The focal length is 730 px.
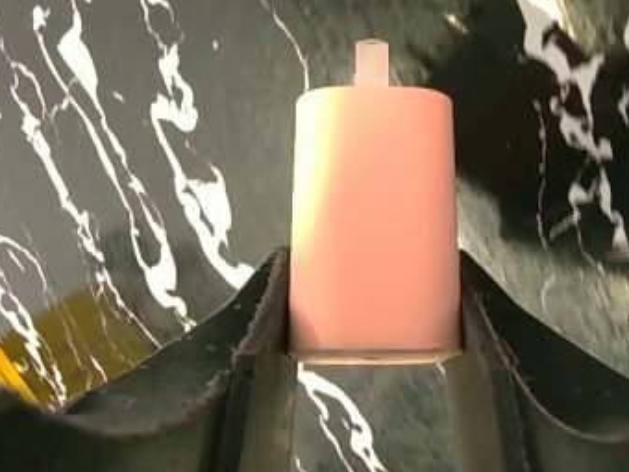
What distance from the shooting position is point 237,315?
4.26 inches

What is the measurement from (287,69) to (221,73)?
23 millimetres

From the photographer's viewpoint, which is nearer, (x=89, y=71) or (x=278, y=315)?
(x=278, y=315)

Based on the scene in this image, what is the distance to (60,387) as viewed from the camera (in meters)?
0.345

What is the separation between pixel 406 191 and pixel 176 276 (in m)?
0.143

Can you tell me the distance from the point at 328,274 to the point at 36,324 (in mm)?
254

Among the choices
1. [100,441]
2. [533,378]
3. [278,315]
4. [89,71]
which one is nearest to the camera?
[100,441]

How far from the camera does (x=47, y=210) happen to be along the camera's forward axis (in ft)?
0.908

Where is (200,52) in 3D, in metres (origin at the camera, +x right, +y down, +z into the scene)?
(-0.029, -0.047, 0.185)

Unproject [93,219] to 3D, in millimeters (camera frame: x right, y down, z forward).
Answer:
(-76, -6, 258)

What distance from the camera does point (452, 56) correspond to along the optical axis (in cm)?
13.9

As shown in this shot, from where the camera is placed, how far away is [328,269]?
110mm

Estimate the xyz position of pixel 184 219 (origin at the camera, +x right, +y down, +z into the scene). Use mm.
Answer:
(-39, -5, 223)

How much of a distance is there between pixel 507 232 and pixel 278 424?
6.7 centimetres

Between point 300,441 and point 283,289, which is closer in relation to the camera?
point 283,289

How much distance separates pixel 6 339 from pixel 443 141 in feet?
0.990

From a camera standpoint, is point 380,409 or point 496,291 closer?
point 496,291

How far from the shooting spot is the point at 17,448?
41mm

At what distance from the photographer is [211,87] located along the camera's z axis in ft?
0.618

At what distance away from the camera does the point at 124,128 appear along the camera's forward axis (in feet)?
0.725

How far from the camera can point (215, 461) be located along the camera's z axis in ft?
0.236

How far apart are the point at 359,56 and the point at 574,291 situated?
6.5 centimetres

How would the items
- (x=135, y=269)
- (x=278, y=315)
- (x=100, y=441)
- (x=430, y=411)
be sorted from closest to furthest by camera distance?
(x=100, y=441)
(x=278, y=315)
(x=430, y=411)
(x=135, y=269)
